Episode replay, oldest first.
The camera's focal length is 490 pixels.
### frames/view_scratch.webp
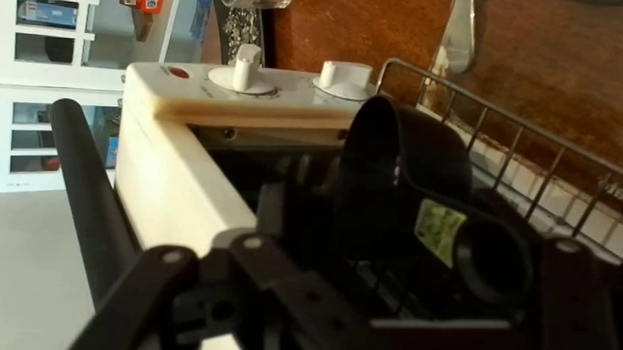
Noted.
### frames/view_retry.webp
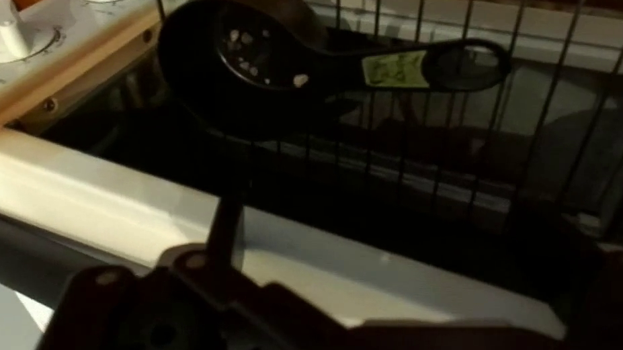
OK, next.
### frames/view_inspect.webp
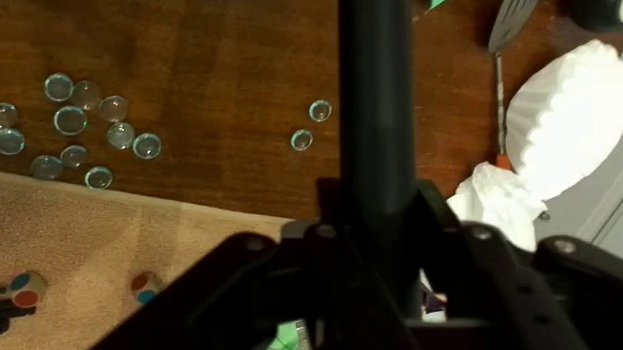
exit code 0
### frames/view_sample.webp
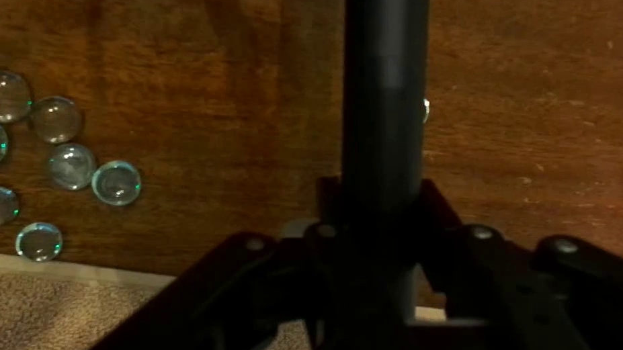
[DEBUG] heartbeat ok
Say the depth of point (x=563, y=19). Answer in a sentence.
Point (x=563, y=19) has a depth from the camera of 10.2 in.

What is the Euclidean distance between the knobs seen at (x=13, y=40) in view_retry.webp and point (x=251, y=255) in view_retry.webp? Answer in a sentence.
The distance of the knobs seen at (x=13, y=40) in view_retry.webp from point (x=251, y=255) in view_retry.webp is about 6.4 in.

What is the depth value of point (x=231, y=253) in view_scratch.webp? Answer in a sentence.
Along the camera's viewing axis, point (x=231, y=253) in view_scratch.webp is 4.7 in out.

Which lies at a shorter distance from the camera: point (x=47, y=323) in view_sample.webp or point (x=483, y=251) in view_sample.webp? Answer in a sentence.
Between point (x=47, y=323) in view_sample.webp and point (x=483, y=251) in view_sample.webp, the lens is nearest to point (x=483, y=251) in view_sample.webp.

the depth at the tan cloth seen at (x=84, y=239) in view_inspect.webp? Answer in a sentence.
The camera's distance to the tan cloth seen at (x=84, y=239) in view_inspect.webp comes out to 14.9 in.

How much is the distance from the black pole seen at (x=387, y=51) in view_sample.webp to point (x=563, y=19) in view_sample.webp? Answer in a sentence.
Between the black pole seen at (x=387, y=51) in view_sample.webp and point (x=563, y=19) in view_sample.webp, the distance is 6.6 in.

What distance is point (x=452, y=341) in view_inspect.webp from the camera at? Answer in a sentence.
Point (x=452, y=341) in view_inspect.webp sits 3.7 in from the camera.

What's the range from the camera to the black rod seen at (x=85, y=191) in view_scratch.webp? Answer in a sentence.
The range from the camera to the black rod seen at (x=85, y=191) in view_scratch.webp is 10.6 in.

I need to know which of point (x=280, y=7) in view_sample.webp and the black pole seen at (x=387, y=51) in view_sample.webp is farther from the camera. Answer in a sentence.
From the camera's viewpoint, the farther of point (x=280, y=7) in view_sample.webp and the black pole seen at (x=387, y=51) in view_sample.webp is point (x=280, y=7) in view_sample.webp.

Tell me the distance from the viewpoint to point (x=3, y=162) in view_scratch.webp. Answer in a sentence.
The z-distance from the camera to point (x=3, y=162) in view_scratch.webp is 67.1 in.

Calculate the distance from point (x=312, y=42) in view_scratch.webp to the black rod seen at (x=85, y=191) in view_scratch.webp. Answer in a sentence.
Point (x=312, y=42) in view_scratch.webp and the black rod seen at (x=85, y=191) in view_scratch.webp are 10.5 in apart.

